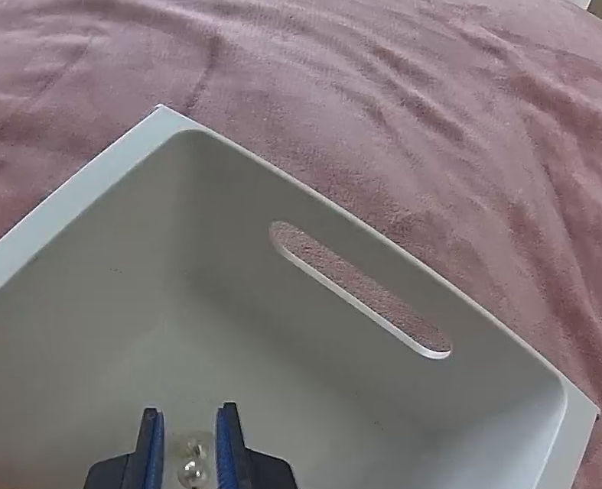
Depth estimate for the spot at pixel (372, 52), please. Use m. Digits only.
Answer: 0.369
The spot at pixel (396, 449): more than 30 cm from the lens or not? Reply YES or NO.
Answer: NO.
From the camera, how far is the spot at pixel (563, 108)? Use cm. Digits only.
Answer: 36.5
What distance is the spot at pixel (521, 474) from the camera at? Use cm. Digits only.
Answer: 12.2
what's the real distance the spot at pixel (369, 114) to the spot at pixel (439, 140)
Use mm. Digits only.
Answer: 53
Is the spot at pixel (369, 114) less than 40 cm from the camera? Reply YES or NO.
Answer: YES.
